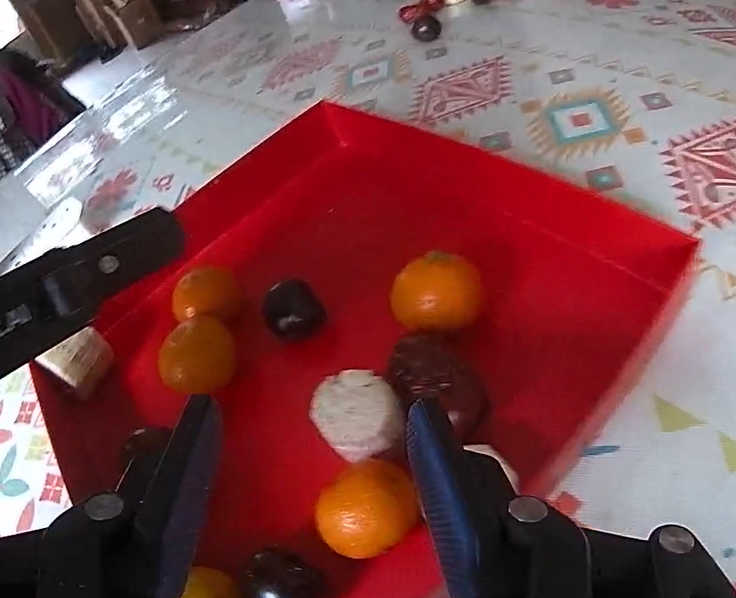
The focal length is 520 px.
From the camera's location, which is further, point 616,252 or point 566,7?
point 566,7

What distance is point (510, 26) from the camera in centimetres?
38.2

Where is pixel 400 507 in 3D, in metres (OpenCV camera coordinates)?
(0.011, 0.061, 0.144)

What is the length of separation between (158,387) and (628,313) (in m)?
0.214

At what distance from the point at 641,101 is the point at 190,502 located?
12.61 inches

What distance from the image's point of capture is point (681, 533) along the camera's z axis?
0.070m

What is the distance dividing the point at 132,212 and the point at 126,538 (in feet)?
1.119

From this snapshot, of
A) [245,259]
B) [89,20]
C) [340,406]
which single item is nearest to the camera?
[340,406]

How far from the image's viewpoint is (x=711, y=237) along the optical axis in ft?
0.660

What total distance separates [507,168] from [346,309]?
96 mm

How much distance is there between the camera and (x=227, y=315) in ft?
0.778

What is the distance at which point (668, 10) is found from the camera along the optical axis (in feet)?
1.119

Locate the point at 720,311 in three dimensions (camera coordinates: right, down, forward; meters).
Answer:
(0.147, 0.007, 0.178)

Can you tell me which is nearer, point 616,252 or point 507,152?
point 616,252

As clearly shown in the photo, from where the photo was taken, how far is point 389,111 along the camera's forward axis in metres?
0.341

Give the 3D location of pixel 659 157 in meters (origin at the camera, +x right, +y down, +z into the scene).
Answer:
(0.160, -0.073, 0.241)

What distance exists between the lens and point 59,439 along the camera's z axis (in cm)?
19.6

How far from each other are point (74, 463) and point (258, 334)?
106 millimetres

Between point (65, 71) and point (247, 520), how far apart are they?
5115 millimetres

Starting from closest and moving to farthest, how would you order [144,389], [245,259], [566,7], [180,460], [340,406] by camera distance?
[180,460]
[340,406]
[144,389]
[245,259]
[566,7]

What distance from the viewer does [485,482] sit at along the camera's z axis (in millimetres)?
90

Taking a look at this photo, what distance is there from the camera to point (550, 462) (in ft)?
0.433
